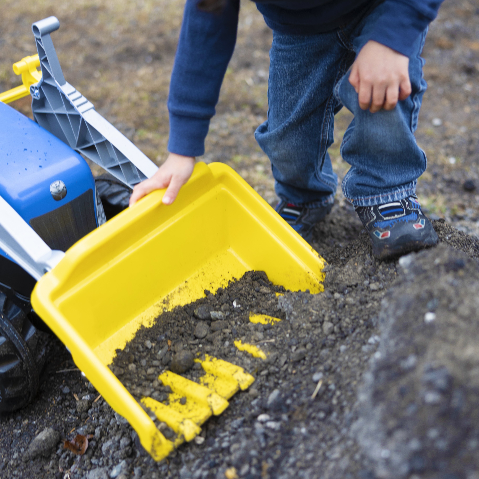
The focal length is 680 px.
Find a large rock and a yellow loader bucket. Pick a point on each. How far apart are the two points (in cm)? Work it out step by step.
Large rock: pixel (42, 444), depth ≈ 97.8 cm
Yellow loader bucket: pixel (168, 280), depth ≈ 104.4 cm
Difference across the image ≈ 28.9 cm
Depth difference = 104.4 - 97.8 = 6.6 cm
Straight-line distance = sqrt(difference across the image^2 + depth difference^2) = sqrt(28.9^2 + 6.6^2) = 29.6 cm
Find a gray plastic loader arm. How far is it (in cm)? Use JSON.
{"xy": [80, 117], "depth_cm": 108.2}
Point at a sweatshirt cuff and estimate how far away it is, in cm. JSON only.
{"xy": [187, 135], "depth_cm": 98.7}
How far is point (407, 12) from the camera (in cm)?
85.7
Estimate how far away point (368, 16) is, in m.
0.94
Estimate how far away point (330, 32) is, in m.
0.99
